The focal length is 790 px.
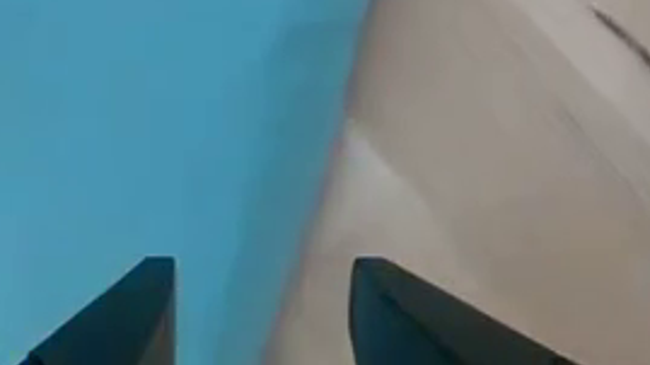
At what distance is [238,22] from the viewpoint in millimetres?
190

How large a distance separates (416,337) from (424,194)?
0.096 m

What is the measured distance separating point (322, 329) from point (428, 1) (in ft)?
0.257

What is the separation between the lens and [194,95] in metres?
0.191

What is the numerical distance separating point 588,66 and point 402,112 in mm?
39

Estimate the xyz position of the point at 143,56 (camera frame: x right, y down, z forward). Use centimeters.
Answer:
(-4.6, -3.2, 19.3)

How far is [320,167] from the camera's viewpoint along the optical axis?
0.184m

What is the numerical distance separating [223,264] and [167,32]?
2.35 inches

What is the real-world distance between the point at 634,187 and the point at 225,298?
3.56 inches

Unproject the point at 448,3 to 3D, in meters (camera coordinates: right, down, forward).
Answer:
(0.027, -0.041, 0.182)

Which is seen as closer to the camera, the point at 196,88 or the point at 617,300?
the point at 617,300

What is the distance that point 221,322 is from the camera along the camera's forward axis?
18.4cm

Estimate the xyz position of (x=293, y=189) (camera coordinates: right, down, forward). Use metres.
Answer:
(-0.008, 0.002, 0.184)

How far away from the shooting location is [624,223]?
6.77 inches

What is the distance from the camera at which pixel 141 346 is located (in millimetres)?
75

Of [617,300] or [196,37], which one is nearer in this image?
[617,300]

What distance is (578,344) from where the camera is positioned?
17.1 centimetres

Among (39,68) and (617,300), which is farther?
(39,68)

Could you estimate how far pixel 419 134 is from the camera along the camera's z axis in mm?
181

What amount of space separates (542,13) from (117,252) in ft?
0.369

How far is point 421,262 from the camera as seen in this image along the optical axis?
0.584ft
